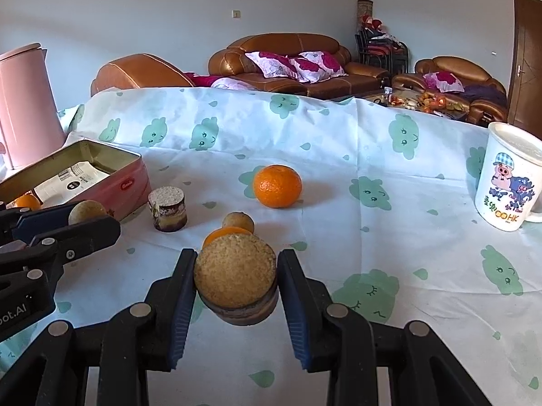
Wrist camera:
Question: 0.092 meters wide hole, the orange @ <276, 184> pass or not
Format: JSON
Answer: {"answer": true}

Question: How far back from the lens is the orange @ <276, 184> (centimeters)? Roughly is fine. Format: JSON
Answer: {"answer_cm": 25}

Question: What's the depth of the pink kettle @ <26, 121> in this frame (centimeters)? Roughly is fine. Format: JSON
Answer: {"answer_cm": 38}

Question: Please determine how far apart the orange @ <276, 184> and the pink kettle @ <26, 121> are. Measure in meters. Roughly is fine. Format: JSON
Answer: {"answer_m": 0.44}

